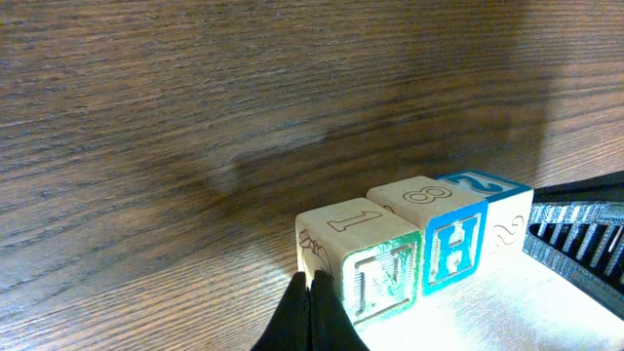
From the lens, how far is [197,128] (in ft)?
0.290

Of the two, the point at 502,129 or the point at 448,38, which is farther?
the point at 502,129

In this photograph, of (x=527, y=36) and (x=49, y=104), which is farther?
(x=527, y=36)

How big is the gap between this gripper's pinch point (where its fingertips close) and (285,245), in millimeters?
21

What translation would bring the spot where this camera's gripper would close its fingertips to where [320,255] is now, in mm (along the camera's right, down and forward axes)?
(3, -9, 2)

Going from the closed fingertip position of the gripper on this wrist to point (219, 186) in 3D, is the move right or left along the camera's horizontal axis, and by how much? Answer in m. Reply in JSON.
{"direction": "left", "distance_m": 0.027}

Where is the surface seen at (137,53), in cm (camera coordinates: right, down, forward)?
(-4.3, -3.0, 7.7)

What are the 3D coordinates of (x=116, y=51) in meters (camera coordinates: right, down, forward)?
(-0.047, -0.030, 0.075)

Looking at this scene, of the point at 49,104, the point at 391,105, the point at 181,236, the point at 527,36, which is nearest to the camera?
the point at 49,104

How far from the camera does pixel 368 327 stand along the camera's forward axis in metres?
0.095

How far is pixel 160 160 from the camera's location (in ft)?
0.282

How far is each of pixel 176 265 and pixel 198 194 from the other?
0.023 meters

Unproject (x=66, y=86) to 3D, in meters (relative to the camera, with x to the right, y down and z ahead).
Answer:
(-0.057, -0.021, 0.073)

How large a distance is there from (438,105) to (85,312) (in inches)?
5.45

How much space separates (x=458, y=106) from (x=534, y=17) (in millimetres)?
57

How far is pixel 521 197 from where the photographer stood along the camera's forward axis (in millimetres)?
119

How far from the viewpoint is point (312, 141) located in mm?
106

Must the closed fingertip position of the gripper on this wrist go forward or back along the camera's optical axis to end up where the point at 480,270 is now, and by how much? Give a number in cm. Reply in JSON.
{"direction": "forward", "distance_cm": 2.2}

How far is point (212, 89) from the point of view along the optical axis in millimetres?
87

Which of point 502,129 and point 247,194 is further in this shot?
point 502,129

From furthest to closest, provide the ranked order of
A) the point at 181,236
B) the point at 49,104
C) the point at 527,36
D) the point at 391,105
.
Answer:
the point at 527,36, the point at 391,105, the point at 181,236, the point at 49,104

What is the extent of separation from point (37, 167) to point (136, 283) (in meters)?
0.040

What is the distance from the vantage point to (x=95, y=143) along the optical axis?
0.078m

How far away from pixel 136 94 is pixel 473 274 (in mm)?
123

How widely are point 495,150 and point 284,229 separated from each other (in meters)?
0.112

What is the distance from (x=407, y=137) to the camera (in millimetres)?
125

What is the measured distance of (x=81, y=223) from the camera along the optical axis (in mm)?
81
